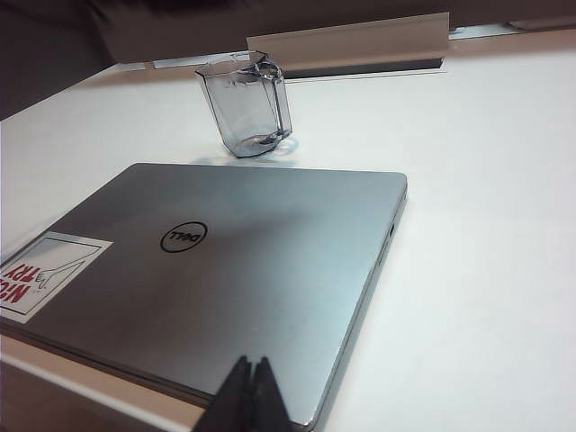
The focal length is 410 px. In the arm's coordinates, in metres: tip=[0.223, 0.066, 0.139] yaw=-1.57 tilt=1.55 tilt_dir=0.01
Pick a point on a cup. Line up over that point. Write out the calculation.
Cup: at (243, 83)
Spot straight below the gripper: below the picture
Gap right in the picture: about -0.058 m
Gap up in the picture: about 0.375 m
Picture right, in the arm's axes = (cos(yaw), sin(yaw)) = (cos(-1.57), sin(-1.57)) = (0.001, -1.000)
Picture up, in the arm's axes = (-sin(yaw), cos(yaw)) = (1.000, 0.001)
Move = gap right * picture right + gap up * picture up = -0.058 * (0.001, -1.000) + 0.375 * (1.000, 0.001) = (0.375, 0.058) m
New position = tip + move = (0.223, 0.066) + (0.375, 0.058) = (0.598, 0.124) m
Distance to move = sqrt(0.375^2 + 0.058^2) = 0.379 m
Lined up before the move (within 0.02 m)? 0.379 >= 0.02, so no
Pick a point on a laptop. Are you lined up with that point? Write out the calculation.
Laptop: at (186, 269)
Spot straight below the gripper: below the picture
Gap right in the picture: about -0.093 m
Gap up in the picture: about 0.168 m
Picture right, in the arm's axes = (cos(yaw), sin(yaw)) = (cos(-1.57), sin(-1.57)) = (0.001, -1.000)
Picture up, in the arm's axes = (-sin(yaw), cos(yaw)) = (1.000, 0.001)
Move = gap right * picture right + gap up * picture up = -0.093 * (0.001, -1.000) + 0.168 * (1.000, 0.001) = (0.168, 0.093) m
New position = tip + move = (0.223, 0.066) + (0.168, 0.093) = (0.391, 0.159) m
Distance to move = sqrt(0.168^2 + 0.093^2) = 0.192 m
Lined up (within 0.02 m)? 0.192 >= 0.02, so no
